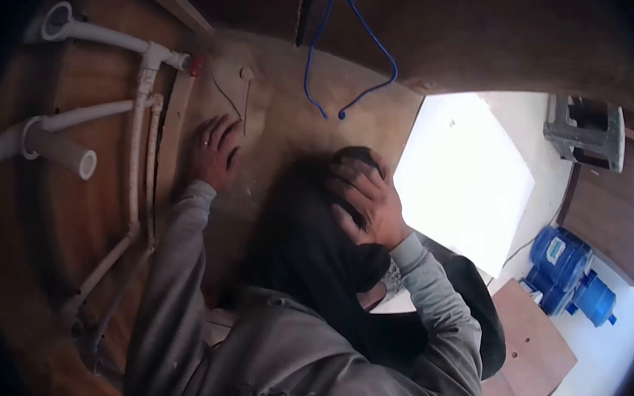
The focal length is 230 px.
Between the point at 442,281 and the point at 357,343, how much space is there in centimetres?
21.7

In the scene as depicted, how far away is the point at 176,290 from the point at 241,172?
0.316 metres

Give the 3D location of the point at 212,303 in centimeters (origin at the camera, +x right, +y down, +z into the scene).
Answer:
(-28.9, 28.7, 52.3)

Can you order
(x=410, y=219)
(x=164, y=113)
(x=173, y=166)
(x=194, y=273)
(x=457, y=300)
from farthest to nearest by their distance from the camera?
(x=410, y=219), (x=173, y=166), (x=164, y=113), (x=457, y=300), (x=194, y=273)

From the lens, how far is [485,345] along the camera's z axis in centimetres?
28.0

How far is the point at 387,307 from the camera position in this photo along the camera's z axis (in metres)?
0.812

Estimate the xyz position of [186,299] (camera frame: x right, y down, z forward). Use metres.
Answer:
(-0.164, 0.124, 0.227)

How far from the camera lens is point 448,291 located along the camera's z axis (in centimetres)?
32.9

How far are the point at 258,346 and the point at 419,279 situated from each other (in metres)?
0.281

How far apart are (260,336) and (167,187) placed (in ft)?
1.303

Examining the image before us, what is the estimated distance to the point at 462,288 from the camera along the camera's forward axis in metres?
0.432

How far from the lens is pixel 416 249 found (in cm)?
36.1

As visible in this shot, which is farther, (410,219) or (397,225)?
(410,219)

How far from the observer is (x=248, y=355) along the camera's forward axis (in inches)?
8.09

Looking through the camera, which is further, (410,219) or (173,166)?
(410,219)

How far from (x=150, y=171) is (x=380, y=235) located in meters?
0.514

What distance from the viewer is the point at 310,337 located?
0.285 metres

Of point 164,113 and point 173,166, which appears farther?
point 173,166

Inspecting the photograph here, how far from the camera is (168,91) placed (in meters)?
0.381

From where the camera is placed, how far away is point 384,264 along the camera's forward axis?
1.682 feet

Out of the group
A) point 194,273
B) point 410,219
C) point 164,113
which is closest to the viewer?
point 194,273

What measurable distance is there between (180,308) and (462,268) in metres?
0.623

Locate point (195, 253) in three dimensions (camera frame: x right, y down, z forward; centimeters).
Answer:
(-19.2, 8.5, 31.2)
